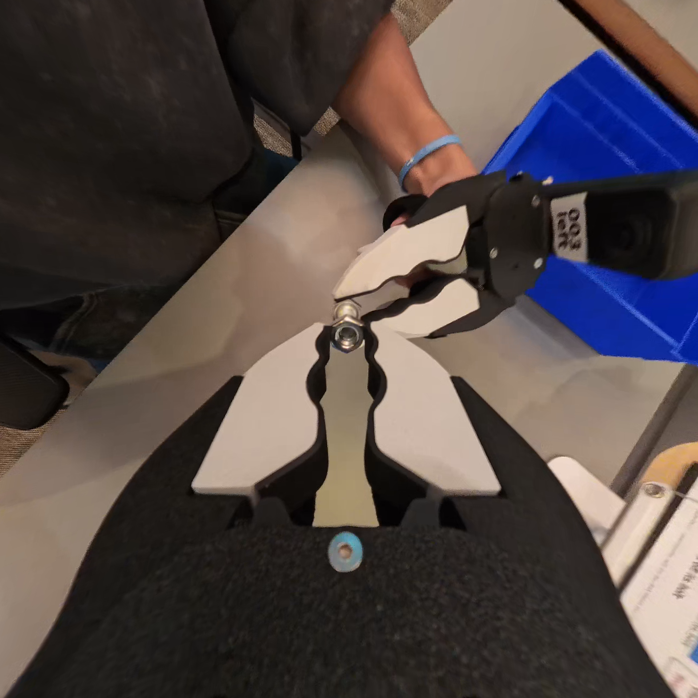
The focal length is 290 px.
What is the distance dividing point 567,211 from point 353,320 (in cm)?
15.1

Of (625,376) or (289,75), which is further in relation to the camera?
(625,376)

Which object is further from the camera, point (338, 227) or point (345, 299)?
point (338, 227)

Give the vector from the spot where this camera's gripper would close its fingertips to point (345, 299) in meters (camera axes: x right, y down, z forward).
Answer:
(-0.002, -0.019, 0.026)

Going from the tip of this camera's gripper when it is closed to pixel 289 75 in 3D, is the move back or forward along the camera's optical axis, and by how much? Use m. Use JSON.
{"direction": "forward", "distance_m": 0.138}

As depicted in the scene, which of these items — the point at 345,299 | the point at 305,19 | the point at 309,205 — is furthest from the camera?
the point at 309,205

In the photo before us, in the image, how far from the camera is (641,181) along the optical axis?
13.5 cm

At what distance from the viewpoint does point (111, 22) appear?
0.19 m

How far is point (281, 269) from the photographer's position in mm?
354

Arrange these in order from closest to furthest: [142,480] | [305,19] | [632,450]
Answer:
[142,480]
[305,19]
[632,450]

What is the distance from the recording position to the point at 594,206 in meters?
0.16

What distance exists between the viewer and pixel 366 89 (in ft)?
0.95

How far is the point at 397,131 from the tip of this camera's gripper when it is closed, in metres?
0.26

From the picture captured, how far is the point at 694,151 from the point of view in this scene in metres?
0.32

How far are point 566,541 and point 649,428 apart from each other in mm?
512

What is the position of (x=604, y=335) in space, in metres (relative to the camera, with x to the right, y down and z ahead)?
(0.308, -0.017, 0.354)

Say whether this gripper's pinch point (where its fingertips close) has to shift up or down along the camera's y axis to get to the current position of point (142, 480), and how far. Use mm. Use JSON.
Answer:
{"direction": "down", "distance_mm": 38}

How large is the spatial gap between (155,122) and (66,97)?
0.06 metres

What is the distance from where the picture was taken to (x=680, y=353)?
318 millimetres

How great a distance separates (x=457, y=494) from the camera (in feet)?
0.20

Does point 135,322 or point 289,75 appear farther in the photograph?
point 135,322

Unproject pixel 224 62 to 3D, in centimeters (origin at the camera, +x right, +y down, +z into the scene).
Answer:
(-12.6, -29.2, 29.8)

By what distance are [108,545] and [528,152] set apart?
0.55m

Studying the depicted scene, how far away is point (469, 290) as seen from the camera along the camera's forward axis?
192 millimetres

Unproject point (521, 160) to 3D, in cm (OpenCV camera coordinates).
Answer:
(23.8, -26.0, 40.3)

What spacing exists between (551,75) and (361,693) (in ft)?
2.12

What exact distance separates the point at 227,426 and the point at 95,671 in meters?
0.04
